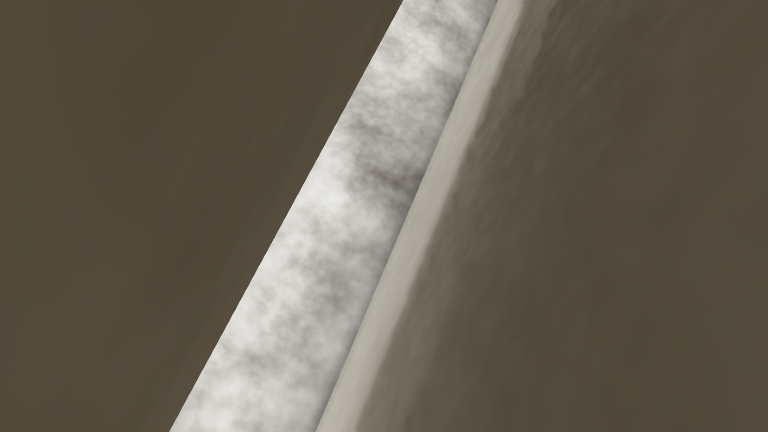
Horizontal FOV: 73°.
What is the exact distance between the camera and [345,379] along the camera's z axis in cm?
156.3

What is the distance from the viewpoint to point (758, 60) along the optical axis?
0.451 m

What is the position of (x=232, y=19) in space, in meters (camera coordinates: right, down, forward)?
(-0.060, -0.078, 0.205)

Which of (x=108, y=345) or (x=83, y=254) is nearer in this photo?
(x=83, y=254)

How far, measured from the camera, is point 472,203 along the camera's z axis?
3.730ft

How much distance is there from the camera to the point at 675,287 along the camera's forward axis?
1.359 ft

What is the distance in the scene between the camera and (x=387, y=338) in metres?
1.293

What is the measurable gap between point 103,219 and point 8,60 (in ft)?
0.291

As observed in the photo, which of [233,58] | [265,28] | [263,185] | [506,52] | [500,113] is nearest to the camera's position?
[233,58]

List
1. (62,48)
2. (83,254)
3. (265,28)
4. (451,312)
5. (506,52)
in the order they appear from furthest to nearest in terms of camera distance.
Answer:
(506,52) → (451,312) → (265,28) → (83,254) → (62,48)

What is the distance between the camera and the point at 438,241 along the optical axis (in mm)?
1271

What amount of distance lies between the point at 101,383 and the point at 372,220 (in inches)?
64.70

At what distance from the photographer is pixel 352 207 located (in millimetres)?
1916

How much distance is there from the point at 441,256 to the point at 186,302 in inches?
31.98

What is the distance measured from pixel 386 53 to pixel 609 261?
6.066 ft

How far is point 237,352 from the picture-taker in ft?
5.369

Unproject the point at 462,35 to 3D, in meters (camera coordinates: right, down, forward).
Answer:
(0.355, -0.817, 2.359)

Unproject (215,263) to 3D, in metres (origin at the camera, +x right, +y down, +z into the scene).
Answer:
(-0.148, 0.042, 0.458)

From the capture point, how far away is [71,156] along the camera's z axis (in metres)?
0.139

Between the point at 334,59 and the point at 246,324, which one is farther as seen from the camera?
the point at 246,324

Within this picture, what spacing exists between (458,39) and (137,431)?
2177 millimetres

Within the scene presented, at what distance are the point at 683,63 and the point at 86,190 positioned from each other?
0.607 metres

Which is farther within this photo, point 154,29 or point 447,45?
point 447,45
